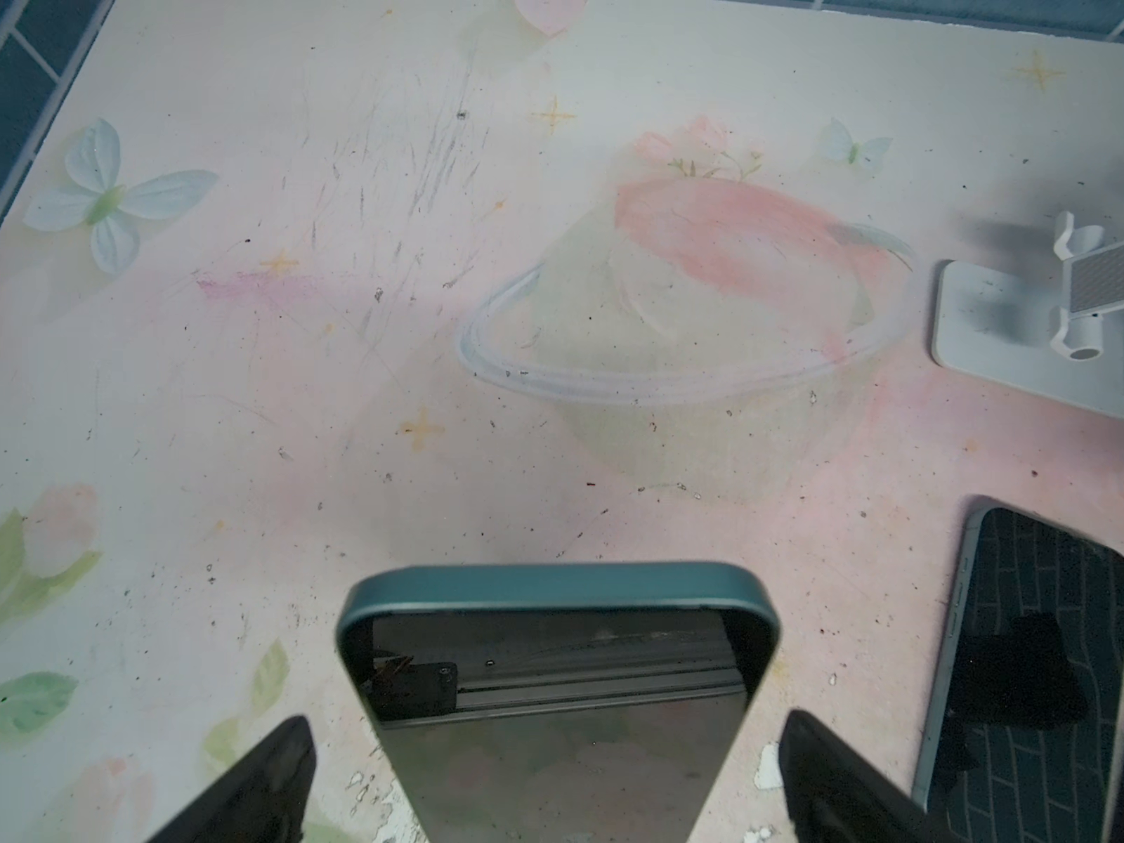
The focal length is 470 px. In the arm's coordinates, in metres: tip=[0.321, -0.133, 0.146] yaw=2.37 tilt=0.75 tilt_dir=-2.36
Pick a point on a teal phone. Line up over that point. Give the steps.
Teal phone: at (559, 679)
Where the gripper would land: (538, 735)
Error right in the picture ≈ 0.004 m
Error up in the picture ≈ 0.012 m
Picture right, in the arm's axes = (cos(yaw), sin(yaw)) = (cos(2.37), sin(2.37)) = (-0.717, 0.697)
Picture up, in the arm's axes = (-sin(yaw), cos(yaw)) = (-0.697, -0.717)
Move = error right × picture right + error up × picture up = 0.004 × (-0.717, 0.697) + 0.012 × (-0.697, -0.717) = (-0.011, -0.006) m
New position = tip + move = (0.321, -0.133) + (-0.011, -0.006) = (0.310, -0.139) m
Length of the move = √((-0.011)² + (-0.006)²) = 0.013 m
Lined up to begin with (within 0.02 m)? 0.013 < 0.02, so yes
